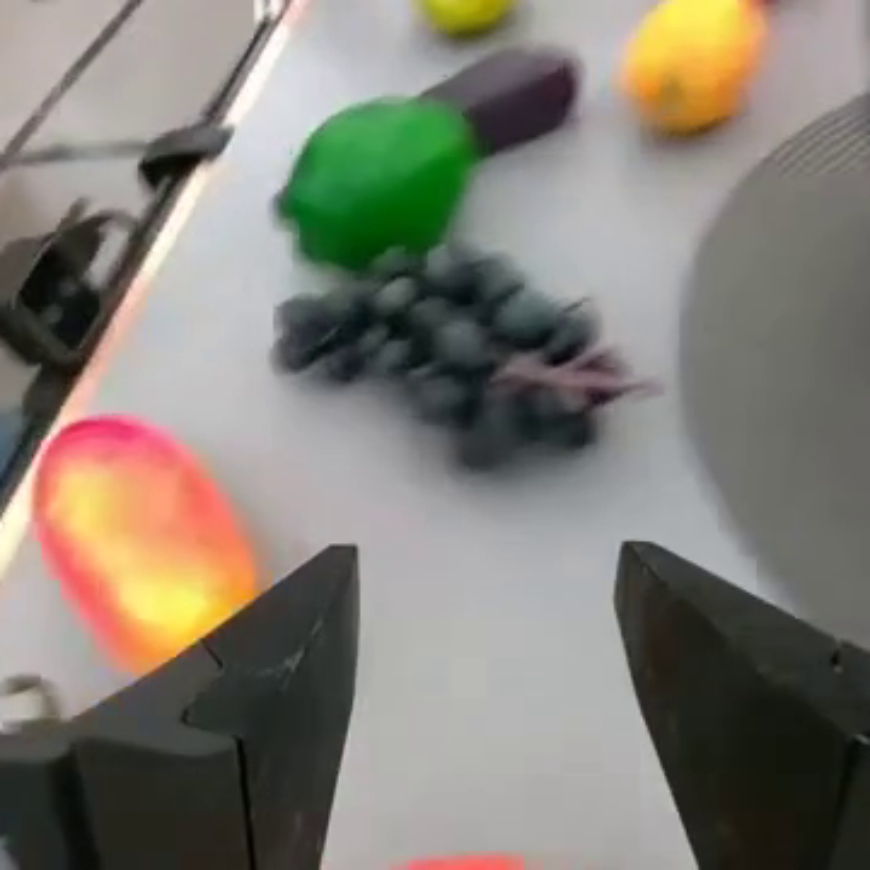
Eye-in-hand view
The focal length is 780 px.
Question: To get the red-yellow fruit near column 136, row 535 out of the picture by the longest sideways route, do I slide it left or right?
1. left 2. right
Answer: 2

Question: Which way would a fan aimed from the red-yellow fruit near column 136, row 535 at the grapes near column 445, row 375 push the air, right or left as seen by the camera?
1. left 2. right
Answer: 2

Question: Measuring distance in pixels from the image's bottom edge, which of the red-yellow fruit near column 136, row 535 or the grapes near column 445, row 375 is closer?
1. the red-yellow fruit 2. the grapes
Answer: 1

